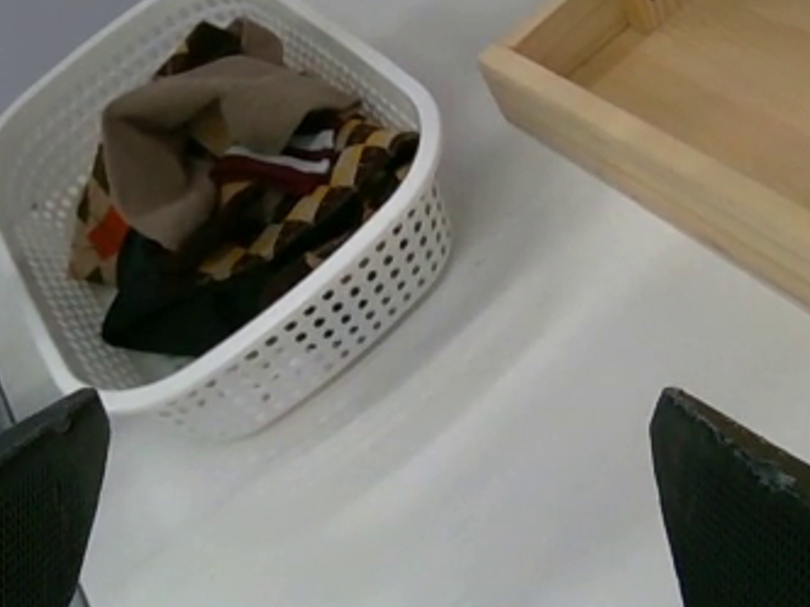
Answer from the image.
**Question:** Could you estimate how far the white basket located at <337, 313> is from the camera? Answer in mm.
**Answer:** approximately 471 mm

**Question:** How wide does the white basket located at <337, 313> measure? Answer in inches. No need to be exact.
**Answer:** approximately 9 in

